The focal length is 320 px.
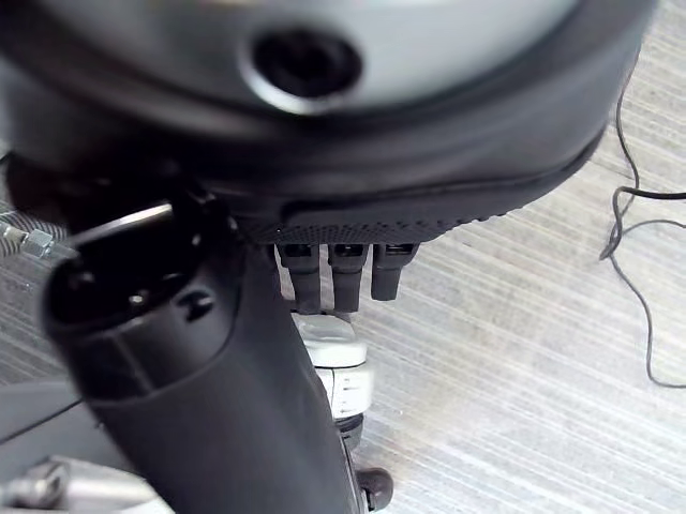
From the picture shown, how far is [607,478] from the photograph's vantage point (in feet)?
1.96

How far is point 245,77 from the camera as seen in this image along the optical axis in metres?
0.05

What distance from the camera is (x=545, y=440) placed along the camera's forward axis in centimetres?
60.2

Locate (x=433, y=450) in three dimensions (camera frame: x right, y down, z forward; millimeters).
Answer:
(174, 349, 620)

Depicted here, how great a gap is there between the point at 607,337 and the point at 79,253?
2.501 feet

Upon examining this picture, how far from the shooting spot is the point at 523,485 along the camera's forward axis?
608mm

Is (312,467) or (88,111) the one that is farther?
(312,467)

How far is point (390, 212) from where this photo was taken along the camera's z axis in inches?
3.02

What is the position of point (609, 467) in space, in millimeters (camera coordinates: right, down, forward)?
(497, 371, 597)

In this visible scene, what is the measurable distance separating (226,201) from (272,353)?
0.03 meters

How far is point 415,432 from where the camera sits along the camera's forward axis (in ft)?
2.04

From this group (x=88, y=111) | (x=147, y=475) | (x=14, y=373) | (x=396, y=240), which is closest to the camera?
(x=88, y=111)

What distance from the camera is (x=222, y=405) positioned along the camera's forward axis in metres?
0.06

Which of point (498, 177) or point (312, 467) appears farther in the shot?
point (312, 467)

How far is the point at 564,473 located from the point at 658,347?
11.38 inches

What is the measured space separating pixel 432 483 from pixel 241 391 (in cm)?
70.6

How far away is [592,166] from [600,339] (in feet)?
1.04

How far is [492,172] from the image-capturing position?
0.219 feet

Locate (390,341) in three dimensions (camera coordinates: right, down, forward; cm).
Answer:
(9.3, 14.1, 62.5)

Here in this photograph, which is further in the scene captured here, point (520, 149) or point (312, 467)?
point (312, 467)

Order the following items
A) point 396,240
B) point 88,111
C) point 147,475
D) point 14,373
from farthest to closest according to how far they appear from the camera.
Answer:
point 14,373 → point 396,240 → point 147,475 → point 88,111

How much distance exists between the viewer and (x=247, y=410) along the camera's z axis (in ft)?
0.23

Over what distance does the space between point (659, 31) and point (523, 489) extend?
0.88 metres
